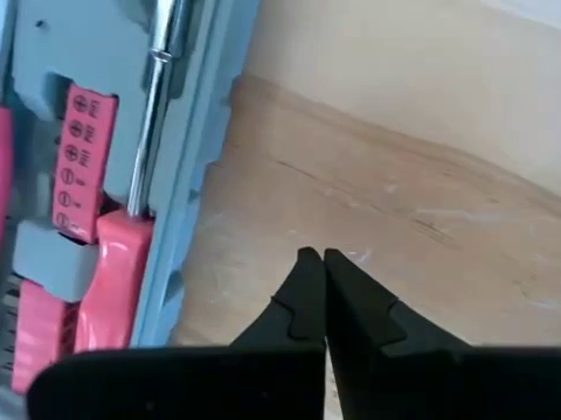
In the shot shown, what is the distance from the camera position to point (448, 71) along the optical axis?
104 mm

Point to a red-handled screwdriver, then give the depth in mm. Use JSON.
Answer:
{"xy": [125, 235], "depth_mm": 111}

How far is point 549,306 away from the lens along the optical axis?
0.106 m

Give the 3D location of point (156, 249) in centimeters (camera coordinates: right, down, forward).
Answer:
(-3.6, 1.1, 11.0)

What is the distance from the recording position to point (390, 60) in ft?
0.353

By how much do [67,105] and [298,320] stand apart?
101 millimetres

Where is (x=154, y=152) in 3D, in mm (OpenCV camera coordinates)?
(-36, -17, 109)

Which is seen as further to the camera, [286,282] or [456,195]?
[456,195]

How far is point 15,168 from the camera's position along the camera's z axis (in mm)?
128

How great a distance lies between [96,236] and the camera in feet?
0.389

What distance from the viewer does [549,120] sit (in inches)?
3.89

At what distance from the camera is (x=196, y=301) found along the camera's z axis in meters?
0.140

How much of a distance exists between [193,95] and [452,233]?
0.083m

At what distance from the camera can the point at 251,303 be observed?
5.29 inches

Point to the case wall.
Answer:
(195, 222)

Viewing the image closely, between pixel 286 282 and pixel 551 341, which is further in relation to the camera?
pixel 551 341

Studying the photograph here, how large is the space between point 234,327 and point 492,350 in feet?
0.364
